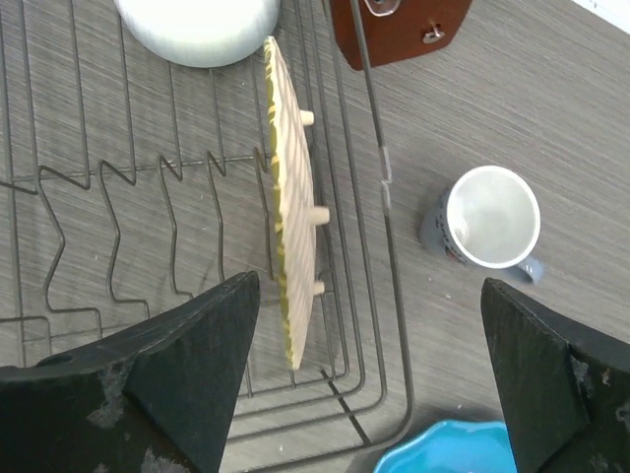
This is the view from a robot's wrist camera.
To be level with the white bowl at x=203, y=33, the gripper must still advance 21 cm.
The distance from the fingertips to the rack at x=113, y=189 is 26 cm.
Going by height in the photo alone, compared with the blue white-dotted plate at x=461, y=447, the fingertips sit higher.
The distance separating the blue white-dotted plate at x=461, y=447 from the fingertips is 25 cm.
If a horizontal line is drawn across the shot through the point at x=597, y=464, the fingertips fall above it.
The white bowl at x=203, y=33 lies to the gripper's left.
